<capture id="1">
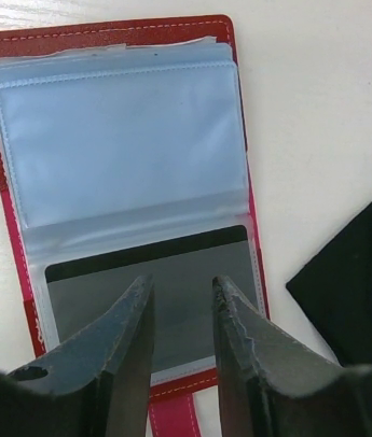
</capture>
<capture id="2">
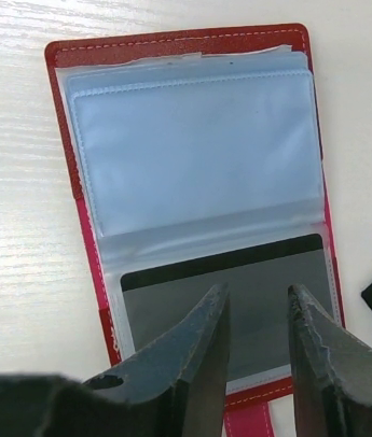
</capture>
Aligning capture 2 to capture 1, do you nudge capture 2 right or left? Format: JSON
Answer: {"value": "left"}
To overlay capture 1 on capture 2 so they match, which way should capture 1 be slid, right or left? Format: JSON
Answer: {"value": "right"}
